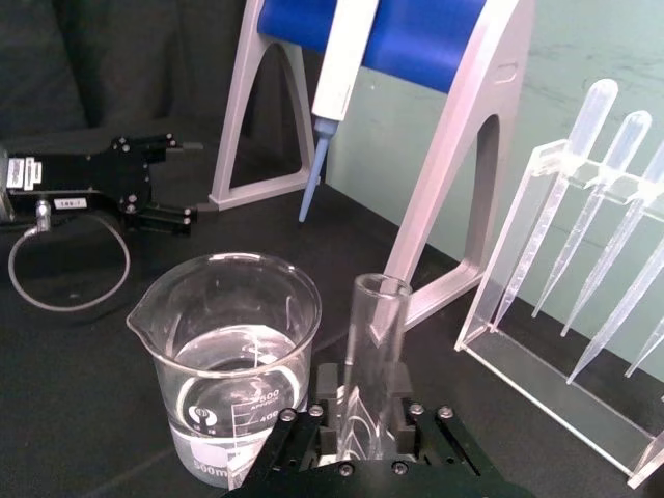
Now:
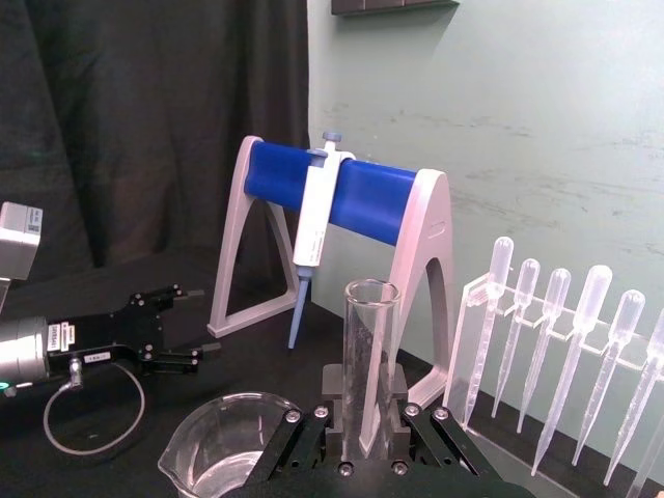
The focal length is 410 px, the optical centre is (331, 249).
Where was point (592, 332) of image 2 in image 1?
out of view
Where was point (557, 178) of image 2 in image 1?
[643, 57]
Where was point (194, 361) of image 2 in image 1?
[186, 220]
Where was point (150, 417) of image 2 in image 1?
[139, 283]
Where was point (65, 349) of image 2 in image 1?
[29, 187]
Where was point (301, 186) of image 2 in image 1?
[329, 15]
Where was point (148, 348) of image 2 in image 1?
[132, 199]
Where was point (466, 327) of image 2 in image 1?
[523, 205]
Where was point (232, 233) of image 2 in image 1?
[241, 86]
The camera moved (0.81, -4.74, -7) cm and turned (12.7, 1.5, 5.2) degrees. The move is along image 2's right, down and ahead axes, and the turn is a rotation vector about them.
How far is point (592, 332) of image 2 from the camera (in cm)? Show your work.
Same point in image 1: out of view, so can't triangulate
Depth: about 29.4 cm
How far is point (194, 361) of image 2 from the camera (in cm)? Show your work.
Same point in image 1: (186, 220)
Lens distortion: small
With the camera's turn undone = (186, 220) rotated by (-12.7, -1.5, -5.2) degrees = (174, 326)
Shift in y = 326 - 361 = -35 px
Pixels from centre = 326 - 249 = 77 px
Depth = (focal length * move down - pixels from centre * move ahead) / shift = (410 * (-4.74) - 77 * (-7)) / (-35) = (-1943.4 - (-539)) / (-35) = -1404.4 / (-35) = 40.1 cm
